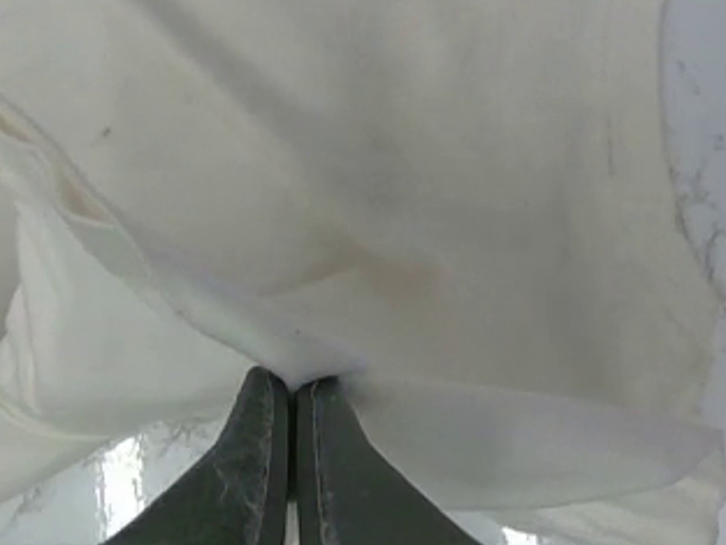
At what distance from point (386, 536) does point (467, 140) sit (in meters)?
0.314

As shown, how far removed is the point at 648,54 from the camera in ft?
1.241

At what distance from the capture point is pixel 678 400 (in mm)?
375

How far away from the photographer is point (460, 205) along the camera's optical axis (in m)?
0.382

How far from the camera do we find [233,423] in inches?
4.62

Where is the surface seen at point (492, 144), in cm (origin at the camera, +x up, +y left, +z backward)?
(5.3, -5.4, -38.2)

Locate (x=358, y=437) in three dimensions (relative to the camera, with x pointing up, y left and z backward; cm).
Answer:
(-2.0, 0.1, -11.0)

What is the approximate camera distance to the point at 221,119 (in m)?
0.390

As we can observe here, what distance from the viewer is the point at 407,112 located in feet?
1.262

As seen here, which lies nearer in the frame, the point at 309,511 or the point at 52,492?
the point at 309,511

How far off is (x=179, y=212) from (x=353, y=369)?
25.9cm

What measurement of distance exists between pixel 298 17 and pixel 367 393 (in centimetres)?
27.2

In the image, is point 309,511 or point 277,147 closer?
point 309,511

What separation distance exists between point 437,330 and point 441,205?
0.052 m

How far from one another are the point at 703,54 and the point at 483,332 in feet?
0.475

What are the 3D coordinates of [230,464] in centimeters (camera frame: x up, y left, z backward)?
(-2.1, 1.5, -10.0)

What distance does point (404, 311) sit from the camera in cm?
38.3

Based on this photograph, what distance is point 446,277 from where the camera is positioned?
0.382m

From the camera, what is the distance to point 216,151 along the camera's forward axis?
0.390 meters

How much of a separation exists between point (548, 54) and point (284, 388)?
11.14 inches
